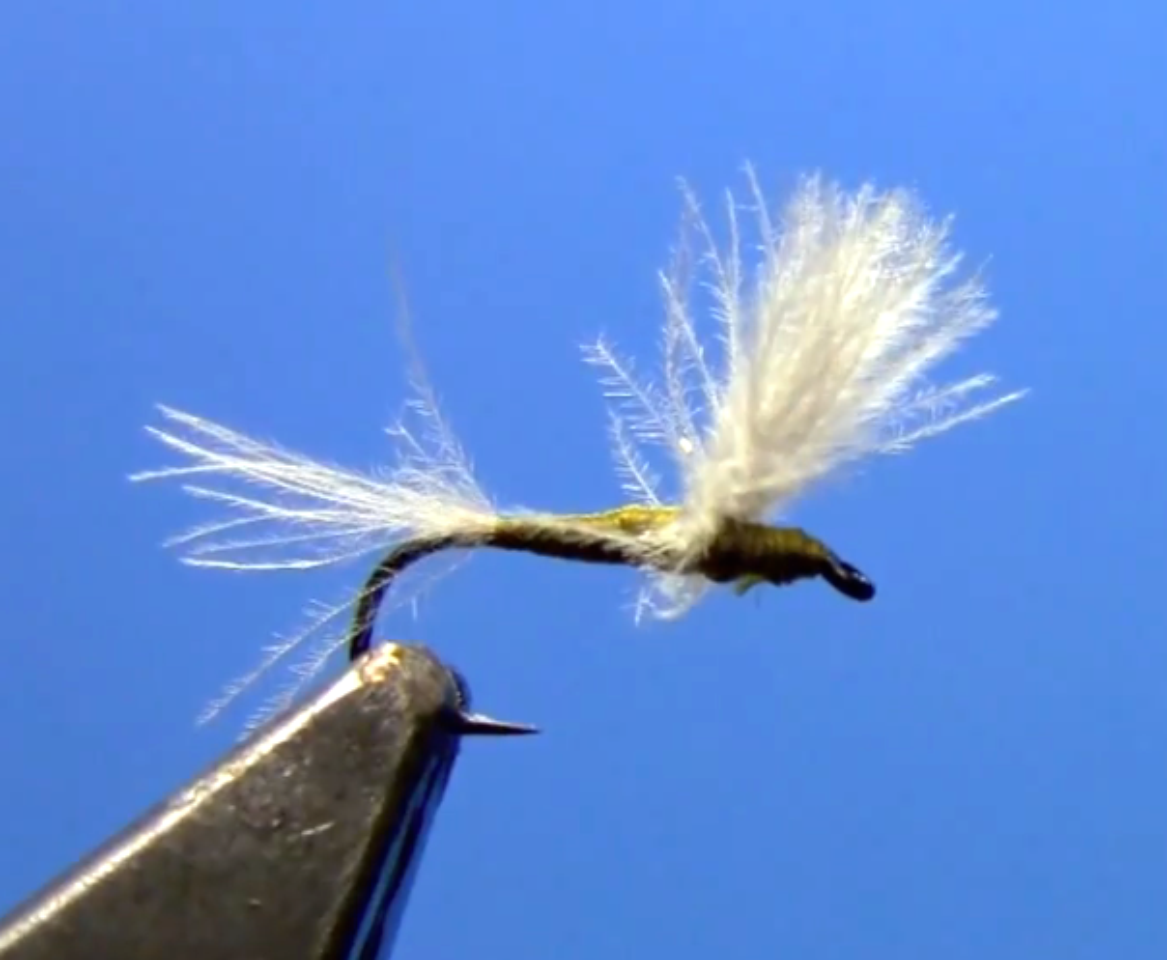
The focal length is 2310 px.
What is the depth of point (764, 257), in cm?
4.4
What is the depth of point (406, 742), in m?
0.032
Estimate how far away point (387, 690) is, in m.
0.032
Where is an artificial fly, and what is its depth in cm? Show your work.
Position in the image: (706, 420)
Endpoints: (188, 559), (992, 311)
Span in the image = sqrt((992 - 188)^2 + (559 - 311)^2) = 841 px
Actual span: about 1.6 cm
Distance = focal length * actual span / span in the image = 2310 * 1.6 / 841 = 4.4 cm
